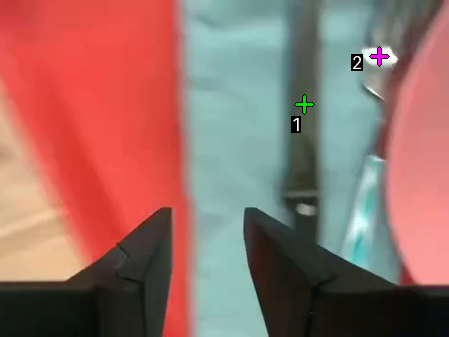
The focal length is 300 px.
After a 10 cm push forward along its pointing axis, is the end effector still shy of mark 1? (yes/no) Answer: no
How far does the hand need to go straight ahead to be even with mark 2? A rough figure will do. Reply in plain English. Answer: 6 cm.
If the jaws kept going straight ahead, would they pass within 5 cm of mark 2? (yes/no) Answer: no
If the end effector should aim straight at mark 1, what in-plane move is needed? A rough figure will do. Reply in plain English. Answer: About 5 cm right and 3 cm up.
